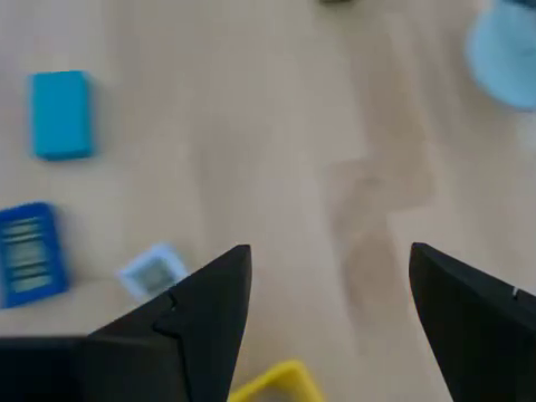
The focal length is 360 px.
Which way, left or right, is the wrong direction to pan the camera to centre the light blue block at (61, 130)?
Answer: right
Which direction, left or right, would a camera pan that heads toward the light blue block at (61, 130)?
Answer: left
